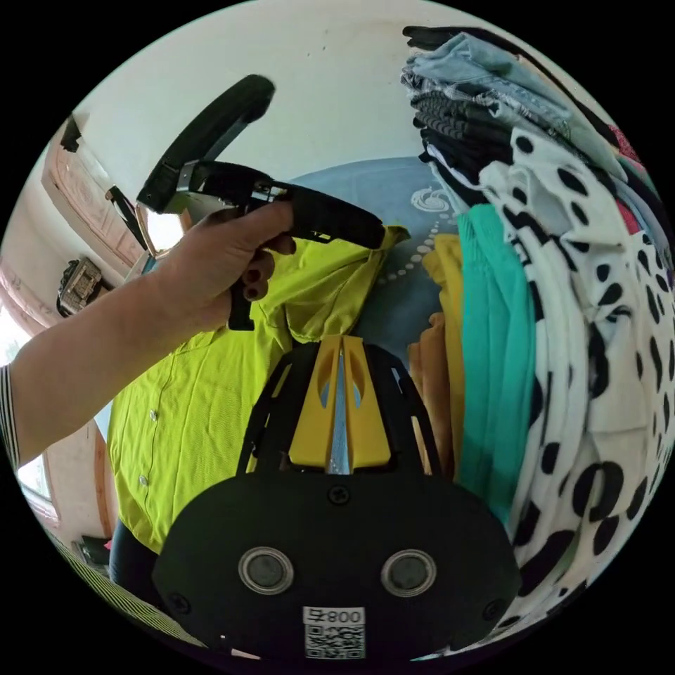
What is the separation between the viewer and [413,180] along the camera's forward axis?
34.5cm

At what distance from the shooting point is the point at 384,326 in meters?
0.217

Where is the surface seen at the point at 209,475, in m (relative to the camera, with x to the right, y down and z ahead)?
(-0.167, 0.168, 0.186)

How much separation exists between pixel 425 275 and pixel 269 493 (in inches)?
10.24

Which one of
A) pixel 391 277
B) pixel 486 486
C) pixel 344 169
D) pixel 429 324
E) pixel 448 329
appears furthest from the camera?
pixel 344 169

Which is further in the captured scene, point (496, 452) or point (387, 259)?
point (387, 259)

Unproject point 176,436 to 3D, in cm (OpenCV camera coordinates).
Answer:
(-25.9, 14.7, 22.7)

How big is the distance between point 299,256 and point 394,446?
311 millimetres

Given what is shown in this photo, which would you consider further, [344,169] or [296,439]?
[344,169]

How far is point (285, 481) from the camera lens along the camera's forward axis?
47 mm

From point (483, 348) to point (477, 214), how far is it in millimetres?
96

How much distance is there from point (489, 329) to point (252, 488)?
11.8 cm

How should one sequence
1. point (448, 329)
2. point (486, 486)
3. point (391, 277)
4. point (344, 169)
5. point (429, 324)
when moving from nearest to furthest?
point (486, 486)
point (448, 329)
point (429, 324)
point (391, 277)
point (344, 169)

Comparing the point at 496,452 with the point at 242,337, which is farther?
the point at 242,337

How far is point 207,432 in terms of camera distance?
0.215m

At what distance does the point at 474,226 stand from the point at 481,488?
0.154m

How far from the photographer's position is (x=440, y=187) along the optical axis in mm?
311

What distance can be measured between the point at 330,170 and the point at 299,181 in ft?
0.358

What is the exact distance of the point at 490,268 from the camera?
87 millimetres

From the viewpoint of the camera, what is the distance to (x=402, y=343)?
20.2 cm

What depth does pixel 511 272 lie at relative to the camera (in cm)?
7.0

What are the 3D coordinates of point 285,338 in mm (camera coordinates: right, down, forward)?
(-63, -6, 221)

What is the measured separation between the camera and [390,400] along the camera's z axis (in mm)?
78
